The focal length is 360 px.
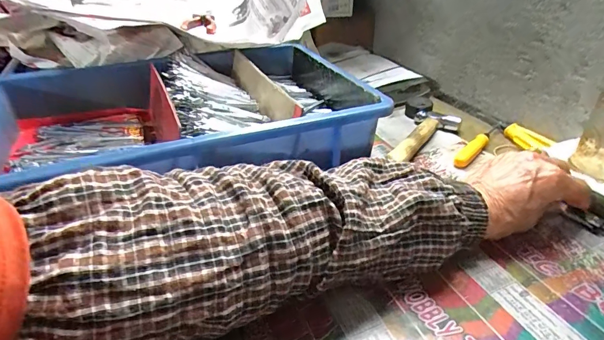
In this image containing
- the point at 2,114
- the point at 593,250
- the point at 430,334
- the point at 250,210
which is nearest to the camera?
the point at 250,210

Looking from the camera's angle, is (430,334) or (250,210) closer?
(250,210)

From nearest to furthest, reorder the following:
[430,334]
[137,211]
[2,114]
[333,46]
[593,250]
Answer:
[137,211] < [430,334] < [593,250] < [2,114] < [333,46]

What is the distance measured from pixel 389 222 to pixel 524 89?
337 mm

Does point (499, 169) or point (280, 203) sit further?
point (499, 169)

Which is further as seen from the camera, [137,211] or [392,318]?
[392,318]

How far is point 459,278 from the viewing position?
0.948 ft

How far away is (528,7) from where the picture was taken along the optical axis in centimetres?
42.4

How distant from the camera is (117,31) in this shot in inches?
19.77

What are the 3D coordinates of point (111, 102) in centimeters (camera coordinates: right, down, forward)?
(-28.0, -10.0, 53.5)

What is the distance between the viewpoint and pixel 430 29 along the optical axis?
1.818 ft

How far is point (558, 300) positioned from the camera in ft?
0.886

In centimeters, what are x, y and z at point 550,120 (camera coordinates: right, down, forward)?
(30.2, -6.1, 44.2)

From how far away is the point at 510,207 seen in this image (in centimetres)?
29.3

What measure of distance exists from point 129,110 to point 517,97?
539 millimetres

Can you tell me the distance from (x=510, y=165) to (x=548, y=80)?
0.193 m

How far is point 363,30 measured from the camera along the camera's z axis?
695 mm

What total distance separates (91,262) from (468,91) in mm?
535

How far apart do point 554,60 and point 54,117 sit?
644 millimetres

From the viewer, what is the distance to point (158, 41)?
0.521 metres

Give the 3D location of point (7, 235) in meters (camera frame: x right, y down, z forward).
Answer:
(-0.118, 0.027, 0.146)

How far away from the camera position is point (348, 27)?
0.685 metres

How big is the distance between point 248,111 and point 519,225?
0.977 feet
